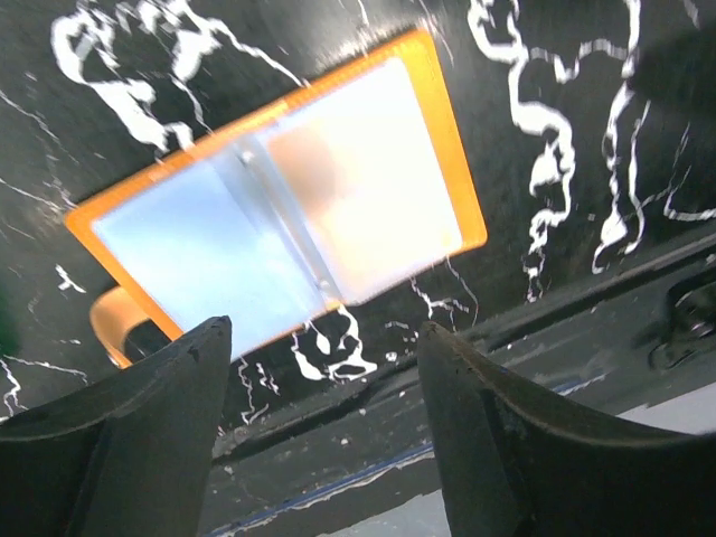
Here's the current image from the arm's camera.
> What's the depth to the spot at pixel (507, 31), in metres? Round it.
Approximately 0.19 m.
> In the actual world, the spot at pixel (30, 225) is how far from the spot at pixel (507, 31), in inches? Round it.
~8 in
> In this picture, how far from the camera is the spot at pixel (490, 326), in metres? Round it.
The spot at pixel (490, 326) sits about 0.28 m away.
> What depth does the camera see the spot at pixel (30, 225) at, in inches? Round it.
7 in or so.
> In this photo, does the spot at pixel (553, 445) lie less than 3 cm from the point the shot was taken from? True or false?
false
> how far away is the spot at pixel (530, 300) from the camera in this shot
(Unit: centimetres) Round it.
Depth: 28 cm.
